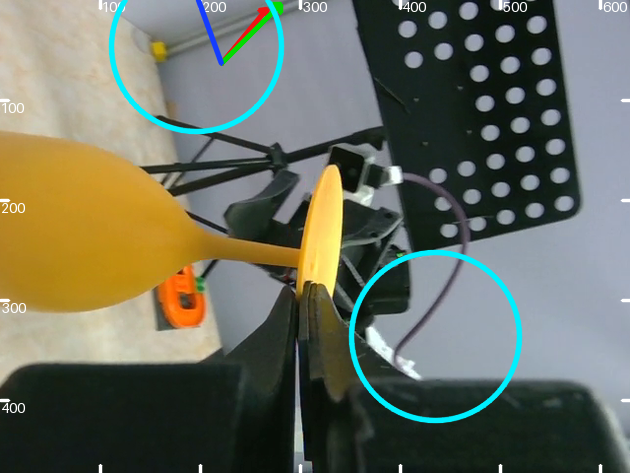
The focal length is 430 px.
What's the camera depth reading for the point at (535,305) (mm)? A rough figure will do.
839 millimeters
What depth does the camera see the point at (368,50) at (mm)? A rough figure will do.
606 millimeters
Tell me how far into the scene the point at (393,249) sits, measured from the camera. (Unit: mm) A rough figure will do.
465 millimeters
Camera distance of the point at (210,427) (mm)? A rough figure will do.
31 millimeters
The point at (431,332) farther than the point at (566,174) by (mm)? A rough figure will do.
246 millimeters
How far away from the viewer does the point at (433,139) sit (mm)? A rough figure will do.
633 millimeters
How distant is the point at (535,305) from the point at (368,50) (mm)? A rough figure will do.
585 millimeters
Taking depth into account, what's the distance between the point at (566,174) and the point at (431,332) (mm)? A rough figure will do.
401 millimeters
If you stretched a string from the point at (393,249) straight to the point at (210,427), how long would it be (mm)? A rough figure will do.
444 millimeters
